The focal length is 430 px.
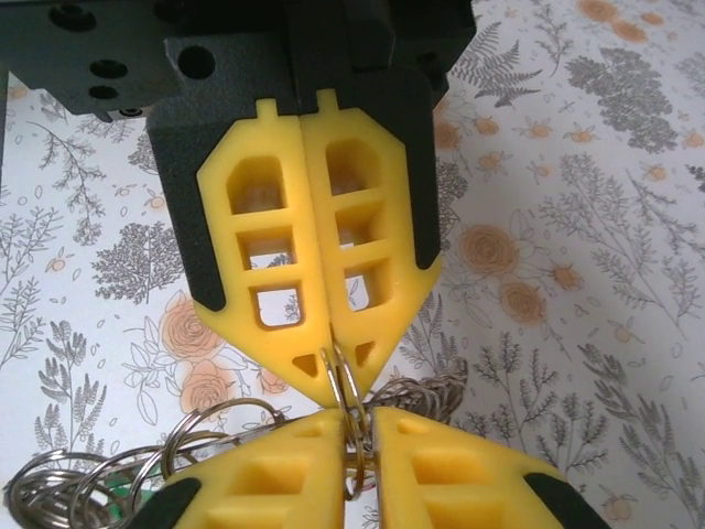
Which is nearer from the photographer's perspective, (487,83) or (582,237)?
(582,237)

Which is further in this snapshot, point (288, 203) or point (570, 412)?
point (570, 412)

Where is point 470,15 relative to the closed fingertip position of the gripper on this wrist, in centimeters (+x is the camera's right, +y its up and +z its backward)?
(2.8, 9.8, -1.4)

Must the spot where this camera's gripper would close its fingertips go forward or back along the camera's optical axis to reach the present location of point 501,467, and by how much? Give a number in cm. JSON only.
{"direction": "back", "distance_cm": 2.8}

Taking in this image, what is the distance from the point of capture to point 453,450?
0.071 m

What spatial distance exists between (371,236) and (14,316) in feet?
0.861

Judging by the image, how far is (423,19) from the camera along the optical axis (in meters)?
0.106

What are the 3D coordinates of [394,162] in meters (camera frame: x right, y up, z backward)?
(0.008, 0.020, -0.086)

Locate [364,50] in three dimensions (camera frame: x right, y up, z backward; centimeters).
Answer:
(0.2, 4.0, -7.9)

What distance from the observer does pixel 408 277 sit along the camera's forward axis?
0.301ft

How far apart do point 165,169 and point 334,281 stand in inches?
1.50

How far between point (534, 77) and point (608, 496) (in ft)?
1.081

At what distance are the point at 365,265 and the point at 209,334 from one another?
191mm

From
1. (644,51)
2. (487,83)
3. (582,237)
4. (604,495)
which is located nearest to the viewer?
(604,495)

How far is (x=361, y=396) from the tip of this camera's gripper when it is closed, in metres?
0.007

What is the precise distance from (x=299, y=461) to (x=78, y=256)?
26.8 cm

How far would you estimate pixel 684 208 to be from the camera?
0.320 m

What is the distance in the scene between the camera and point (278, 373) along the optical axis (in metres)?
0.091

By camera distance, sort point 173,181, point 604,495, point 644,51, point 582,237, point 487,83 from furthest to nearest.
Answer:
point 644,51, point 487,83, point 582,237, point 604,495, point 173,181

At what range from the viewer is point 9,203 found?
0.950 ft

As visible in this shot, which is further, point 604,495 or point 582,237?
point 582,237

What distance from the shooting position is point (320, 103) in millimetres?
80

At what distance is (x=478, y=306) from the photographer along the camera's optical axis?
0.896 feet

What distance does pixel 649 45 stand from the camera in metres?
0.411

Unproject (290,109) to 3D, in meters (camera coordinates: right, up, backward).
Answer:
(-0.012, 0.028, -0.079)

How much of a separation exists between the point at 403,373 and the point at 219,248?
19.0 cm

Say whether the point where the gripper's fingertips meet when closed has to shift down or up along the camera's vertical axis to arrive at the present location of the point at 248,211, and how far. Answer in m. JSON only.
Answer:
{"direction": "up", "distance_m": 0.047}
